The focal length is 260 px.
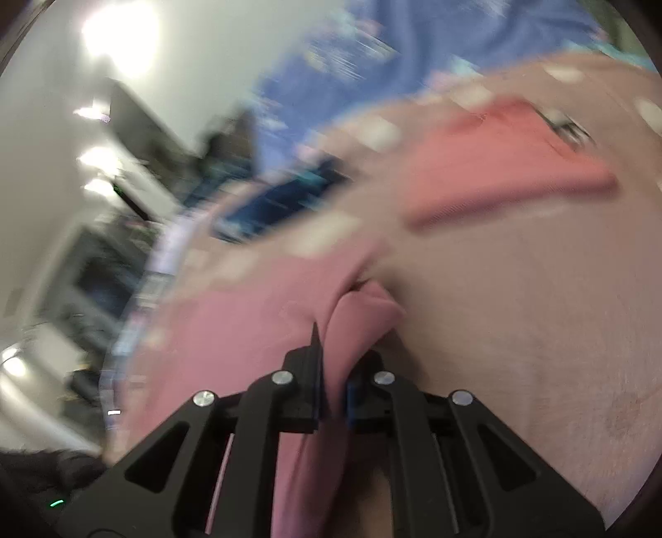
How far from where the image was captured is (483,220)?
0.146m

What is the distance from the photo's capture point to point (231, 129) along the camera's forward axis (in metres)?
1.241

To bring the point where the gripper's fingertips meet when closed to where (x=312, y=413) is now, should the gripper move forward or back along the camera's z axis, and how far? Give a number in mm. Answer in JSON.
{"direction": "back", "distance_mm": 60}

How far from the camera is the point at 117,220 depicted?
10.818ft

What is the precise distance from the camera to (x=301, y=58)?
80.7 cm

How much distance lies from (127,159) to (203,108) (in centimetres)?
206.9

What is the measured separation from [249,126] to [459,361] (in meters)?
1.390

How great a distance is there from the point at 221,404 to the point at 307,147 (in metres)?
1.047

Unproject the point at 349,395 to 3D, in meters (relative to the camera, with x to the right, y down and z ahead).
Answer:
(0.007, 0.046, 0.078)

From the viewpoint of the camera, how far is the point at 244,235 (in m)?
0.524

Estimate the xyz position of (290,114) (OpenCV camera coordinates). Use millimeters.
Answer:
(-174, -644, 974)

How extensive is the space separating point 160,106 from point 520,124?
2336 mm

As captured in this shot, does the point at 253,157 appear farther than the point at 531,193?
Yes

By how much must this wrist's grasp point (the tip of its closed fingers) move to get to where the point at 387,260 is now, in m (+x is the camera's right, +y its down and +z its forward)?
(0.040, -0.037, 0.051)

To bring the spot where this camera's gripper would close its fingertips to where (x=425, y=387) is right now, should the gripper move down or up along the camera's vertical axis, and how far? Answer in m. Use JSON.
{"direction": "down", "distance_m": 0.022}

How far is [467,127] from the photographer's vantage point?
0.295m

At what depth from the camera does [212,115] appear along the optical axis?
1.394m

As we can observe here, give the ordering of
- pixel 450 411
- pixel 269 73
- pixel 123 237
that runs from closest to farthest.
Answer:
pixel 450 411
pixel 269 73
pixel 123 237

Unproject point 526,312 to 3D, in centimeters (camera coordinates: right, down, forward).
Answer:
(9.1, 2.3, 9.0)

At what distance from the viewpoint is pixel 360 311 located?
0.366 ft

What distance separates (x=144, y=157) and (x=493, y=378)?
4.025m

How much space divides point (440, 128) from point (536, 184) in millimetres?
277

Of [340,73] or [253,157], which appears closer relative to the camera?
[340,73]

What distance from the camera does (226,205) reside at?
873mm

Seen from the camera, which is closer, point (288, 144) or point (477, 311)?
point (477, 311)

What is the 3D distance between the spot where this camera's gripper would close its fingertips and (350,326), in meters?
0.027

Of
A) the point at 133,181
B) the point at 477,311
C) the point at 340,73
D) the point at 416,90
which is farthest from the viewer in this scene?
the point at 133,181
